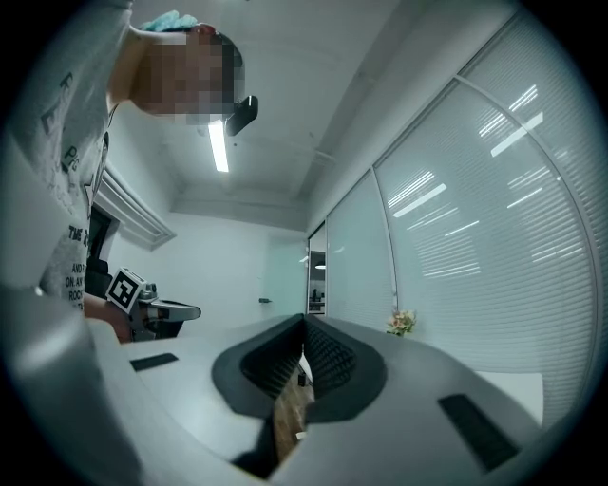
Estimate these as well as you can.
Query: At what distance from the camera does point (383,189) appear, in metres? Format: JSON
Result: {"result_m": 1.176}
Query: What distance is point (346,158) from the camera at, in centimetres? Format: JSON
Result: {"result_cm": 188.1}
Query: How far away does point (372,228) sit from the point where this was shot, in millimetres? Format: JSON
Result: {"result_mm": 1255}
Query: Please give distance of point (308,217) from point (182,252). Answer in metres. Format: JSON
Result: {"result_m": 2.829}
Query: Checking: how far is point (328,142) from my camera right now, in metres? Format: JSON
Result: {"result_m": 2.232}
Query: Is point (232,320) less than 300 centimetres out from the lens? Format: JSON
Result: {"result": true}
